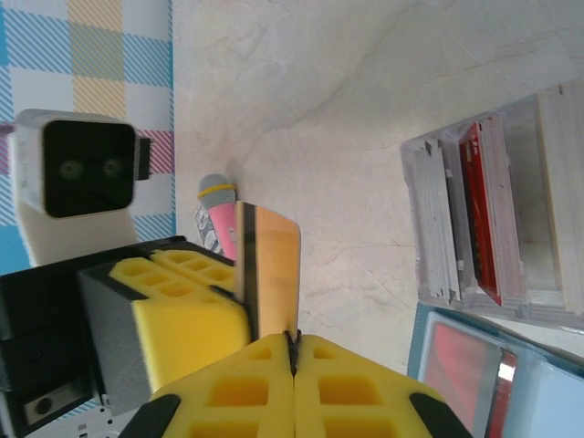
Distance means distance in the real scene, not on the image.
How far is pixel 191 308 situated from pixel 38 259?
8.9cm

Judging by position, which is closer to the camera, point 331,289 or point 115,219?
point 115,219

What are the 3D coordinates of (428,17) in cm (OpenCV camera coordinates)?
(10.0, -14.4, 25.2)

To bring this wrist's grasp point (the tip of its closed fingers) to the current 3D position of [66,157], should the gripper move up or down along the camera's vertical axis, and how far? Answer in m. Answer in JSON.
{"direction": "up", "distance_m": 0.061}

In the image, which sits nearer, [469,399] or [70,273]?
[70,273]

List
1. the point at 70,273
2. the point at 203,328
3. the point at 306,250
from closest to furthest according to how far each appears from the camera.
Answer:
the point at 203,328
the point at 70,273
the point at 306,250

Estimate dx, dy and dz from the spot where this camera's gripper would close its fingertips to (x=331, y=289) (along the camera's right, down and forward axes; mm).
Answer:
(43, 35, 268)

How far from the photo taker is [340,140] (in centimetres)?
33.3

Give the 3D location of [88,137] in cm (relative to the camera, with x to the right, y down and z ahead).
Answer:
(-8.6, -3.6, 15.3)

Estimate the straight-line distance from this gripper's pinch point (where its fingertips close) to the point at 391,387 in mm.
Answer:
34

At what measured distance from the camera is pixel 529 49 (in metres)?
0.204

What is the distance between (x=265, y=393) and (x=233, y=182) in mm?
458

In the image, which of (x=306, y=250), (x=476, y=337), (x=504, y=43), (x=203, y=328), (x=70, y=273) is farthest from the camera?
(x=306, y=250)

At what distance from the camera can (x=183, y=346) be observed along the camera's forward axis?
120 millimetres

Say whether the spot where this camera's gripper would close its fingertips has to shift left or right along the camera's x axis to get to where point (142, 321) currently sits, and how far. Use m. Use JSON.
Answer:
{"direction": "left", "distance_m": 0.050}

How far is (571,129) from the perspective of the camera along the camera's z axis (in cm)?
15.4

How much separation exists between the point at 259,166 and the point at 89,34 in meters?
0.453

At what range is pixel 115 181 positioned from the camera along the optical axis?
168mm

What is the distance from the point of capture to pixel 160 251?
165 mm

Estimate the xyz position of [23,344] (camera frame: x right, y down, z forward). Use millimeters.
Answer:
(-102, 48, 137)

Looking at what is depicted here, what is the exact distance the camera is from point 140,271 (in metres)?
0.147

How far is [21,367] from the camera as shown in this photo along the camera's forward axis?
13.7 centimetres

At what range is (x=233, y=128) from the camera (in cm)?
50.0

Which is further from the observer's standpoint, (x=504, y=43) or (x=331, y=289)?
(x=331, y=289)

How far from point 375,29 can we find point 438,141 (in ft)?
0.482

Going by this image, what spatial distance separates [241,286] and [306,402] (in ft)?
0.214
